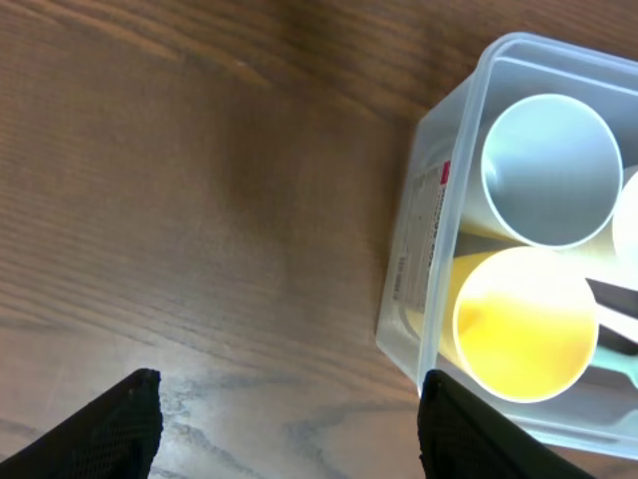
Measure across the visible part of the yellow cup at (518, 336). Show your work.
Actual size ≈ 7.3 cm
Edges: (508, 399), (534, 249)
Size in pixels = √((534 − 508)² + (399 − 249)²) = 152 px
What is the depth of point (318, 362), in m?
0.286
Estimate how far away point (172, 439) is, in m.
0.274
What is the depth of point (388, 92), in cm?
29.3
